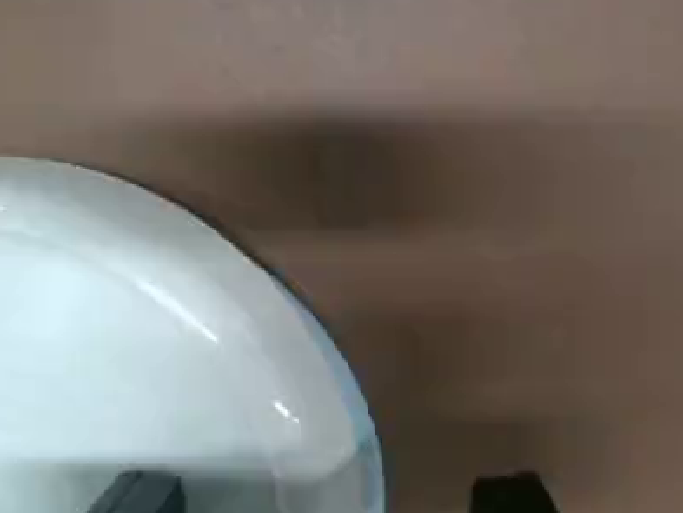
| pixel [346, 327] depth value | 18 cm |
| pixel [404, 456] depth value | 19 cm |
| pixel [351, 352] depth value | 19 cm |
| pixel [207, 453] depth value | 16 cm |
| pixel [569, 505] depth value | 20 cm |
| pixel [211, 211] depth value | 18 cm |
